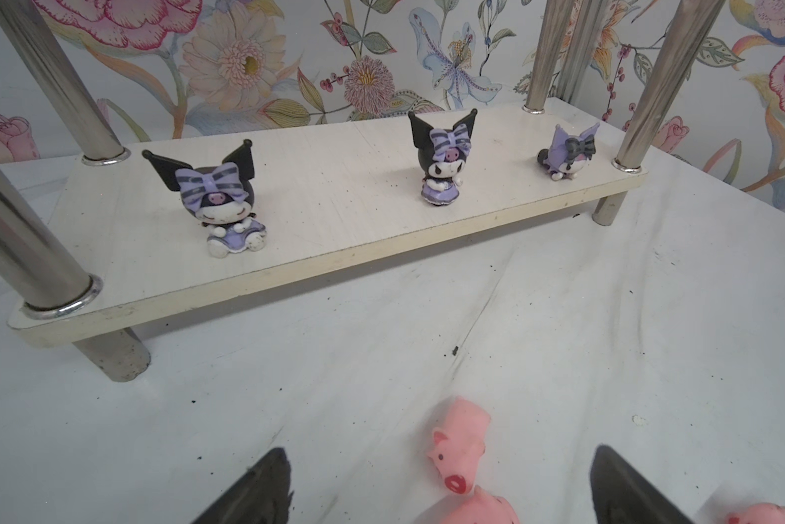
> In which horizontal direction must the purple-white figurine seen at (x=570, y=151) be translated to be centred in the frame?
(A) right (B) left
(B) left
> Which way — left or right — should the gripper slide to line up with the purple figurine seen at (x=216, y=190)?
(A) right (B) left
(B) left
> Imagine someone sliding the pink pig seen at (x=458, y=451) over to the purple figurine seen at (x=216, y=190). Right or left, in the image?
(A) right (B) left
(B) left
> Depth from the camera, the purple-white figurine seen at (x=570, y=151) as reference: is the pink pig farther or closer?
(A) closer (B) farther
(A) closer
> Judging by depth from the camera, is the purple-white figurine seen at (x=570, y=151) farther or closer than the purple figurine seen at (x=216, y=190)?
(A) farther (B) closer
(A) farther
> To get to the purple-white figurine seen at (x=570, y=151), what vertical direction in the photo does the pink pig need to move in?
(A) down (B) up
(B) up
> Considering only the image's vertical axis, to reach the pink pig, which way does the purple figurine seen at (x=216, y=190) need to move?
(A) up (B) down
(B) down
